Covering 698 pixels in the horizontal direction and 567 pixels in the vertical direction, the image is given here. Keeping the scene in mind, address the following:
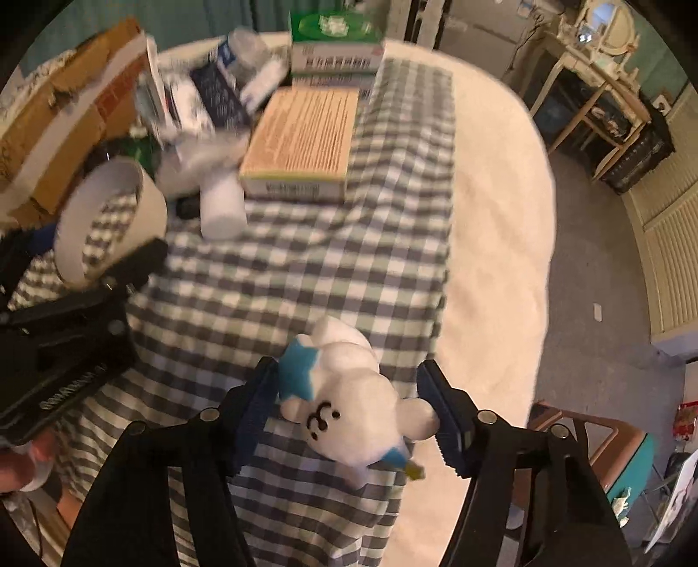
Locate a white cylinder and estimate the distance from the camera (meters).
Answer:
[223, 209], 0.152 meters

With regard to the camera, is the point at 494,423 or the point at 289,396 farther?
the point at 289,396

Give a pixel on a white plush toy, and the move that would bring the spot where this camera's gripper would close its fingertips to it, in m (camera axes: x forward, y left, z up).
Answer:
[357,415], offset (-0.046, -0.002, -0.004)

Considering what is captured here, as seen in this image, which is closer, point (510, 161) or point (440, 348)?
point (440, 348)

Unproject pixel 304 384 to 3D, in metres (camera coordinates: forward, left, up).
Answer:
(0.098, 0.017, -0.035)

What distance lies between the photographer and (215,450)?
2.38 inches

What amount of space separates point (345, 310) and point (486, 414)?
100 mm

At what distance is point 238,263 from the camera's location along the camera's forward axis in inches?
6.37

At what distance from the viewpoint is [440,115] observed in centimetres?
19.9

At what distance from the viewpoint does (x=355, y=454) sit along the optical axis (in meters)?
0.080

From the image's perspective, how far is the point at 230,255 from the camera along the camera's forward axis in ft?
0.537

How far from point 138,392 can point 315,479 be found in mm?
131

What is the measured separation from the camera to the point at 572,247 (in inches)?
36.10

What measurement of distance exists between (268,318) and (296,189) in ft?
0.286

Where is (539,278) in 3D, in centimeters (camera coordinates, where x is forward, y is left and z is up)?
(17.4, -15.1, 1.2)

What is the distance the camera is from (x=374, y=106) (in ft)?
0.699

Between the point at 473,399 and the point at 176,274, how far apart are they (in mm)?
214

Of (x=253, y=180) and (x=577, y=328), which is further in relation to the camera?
(x=577, y=328)

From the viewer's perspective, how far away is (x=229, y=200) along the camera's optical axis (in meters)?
0.153
